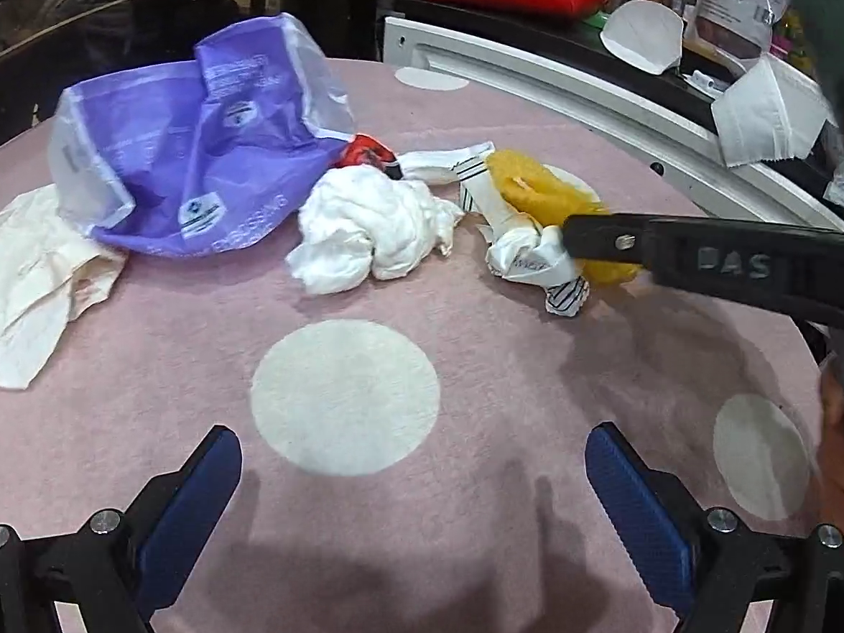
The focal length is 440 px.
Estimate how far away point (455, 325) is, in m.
0.187
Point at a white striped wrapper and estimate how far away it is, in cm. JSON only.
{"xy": [522, 261], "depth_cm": 17.8}
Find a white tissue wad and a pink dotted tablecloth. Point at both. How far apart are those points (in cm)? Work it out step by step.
White tissue wad: at (371, 233), depth ≈ 18.0 cm
Pink dotted tablecloth: at (472, 348), depth ≈ 18.0 cm
Offset across the image ≈ 6.3 cm
Depth offset = 18.0 − 18.0 = 0.0 cm
Distance = √(offset across the image² + depth offset²) = √(6.3² + 0.0²) = 6.3 cm
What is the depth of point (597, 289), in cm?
21.0
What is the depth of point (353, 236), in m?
0.177
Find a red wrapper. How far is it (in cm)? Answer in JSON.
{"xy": [368, 154], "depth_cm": 22.0}
